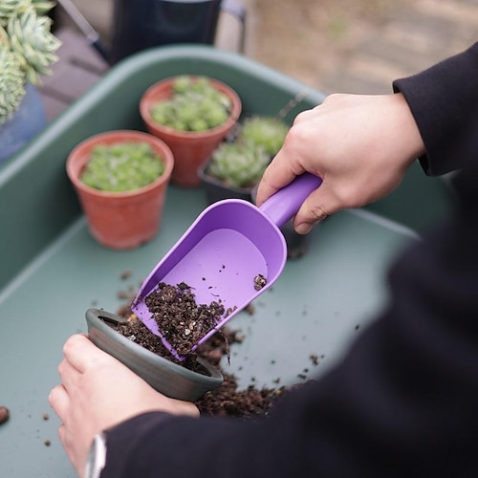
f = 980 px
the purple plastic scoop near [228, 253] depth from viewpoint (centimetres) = 78.0
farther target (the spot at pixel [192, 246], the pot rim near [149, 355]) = spot at pixel [192, 246]
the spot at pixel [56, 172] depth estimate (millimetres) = 959
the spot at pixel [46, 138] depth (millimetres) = 937
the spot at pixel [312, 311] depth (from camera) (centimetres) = 94.8
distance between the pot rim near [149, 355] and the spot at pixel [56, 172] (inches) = 13.5
